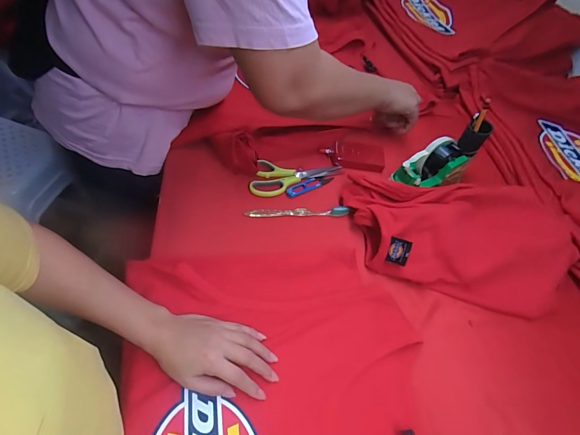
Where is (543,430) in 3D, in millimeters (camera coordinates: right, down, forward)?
(318, 270, 448)

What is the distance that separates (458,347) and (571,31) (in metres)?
0.900

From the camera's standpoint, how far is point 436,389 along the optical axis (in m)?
0.441

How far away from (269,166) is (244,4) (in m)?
0.296

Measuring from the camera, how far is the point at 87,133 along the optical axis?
526 mm

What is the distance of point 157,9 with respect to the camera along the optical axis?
0.406 metres

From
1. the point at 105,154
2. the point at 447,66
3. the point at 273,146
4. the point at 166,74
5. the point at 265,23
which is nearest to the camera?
the point at 265,23

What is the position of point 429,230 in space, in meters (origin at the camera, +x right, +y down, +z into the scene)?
(0.215, 0.020, 0.533)

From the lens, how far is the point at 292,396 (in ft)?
1.350

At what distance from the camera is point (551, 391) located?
474 mm

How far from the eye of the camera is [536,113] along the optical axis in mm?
793

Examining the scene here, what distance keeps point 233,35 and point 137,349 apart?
38.8cm

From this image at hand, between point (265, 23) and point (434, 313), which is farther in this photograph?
point (434, 313)

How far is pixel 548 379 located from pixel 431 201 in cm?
29.0

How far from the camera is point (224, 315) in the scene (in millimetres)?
444

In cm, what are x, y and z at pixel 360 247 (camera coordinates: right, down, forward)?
(11.1, 4.8, 54.5)

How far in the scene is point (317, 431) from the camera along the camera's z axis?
1.296ft

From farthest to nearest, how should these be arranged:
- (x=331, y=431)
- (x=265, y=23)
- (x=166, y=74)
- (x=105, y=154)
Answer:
(x=105, y=154), (x=166, y=74), (x=331, y=431), (x=265, y=23)

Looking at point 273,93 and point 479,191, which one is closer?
point 273,93

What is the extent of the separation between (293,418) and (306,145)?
47.9 centimetres

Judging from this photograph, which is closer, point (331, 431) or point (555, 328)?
point (331, 431)

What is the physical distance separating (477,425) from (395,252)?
232mm

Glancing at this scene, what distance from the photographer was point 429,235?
1.746ft
